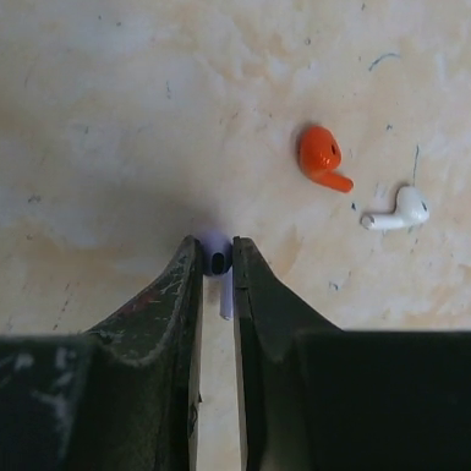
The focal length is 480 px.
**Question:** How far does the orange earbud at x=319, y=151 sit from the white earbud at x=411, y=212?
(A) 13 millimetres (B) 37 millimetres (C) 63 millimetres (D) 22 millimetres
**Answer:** C

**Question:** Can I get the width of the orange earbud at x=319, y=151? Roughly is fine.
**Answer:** 14 millimetres

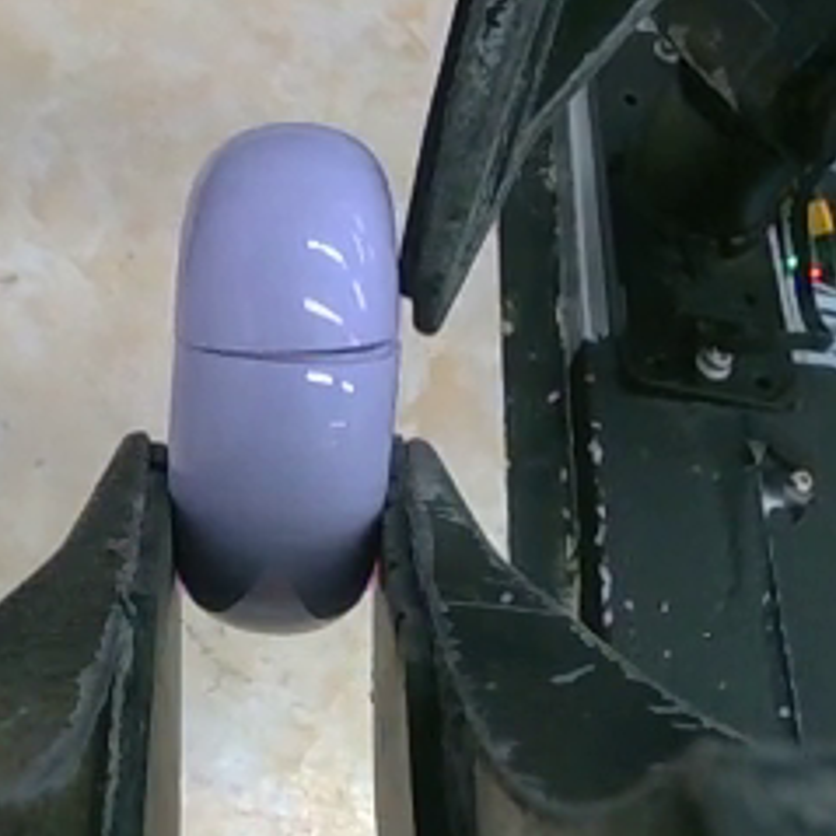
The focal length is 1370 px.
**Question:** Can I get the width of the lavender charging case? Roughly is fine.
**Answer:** 20 millimetres

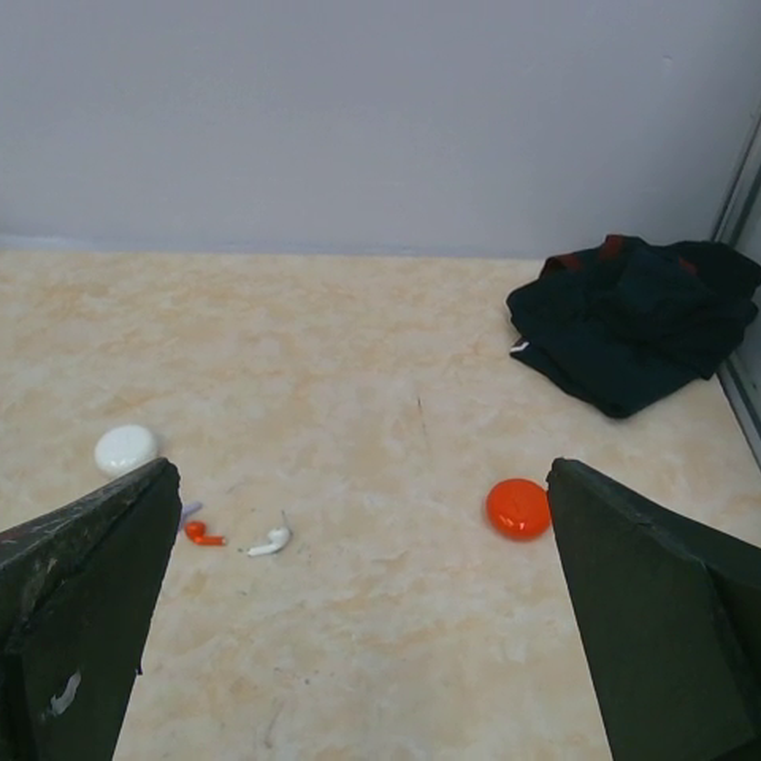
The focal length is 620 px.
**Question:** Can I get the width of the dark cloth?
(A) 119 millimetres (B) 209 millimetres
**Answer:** B

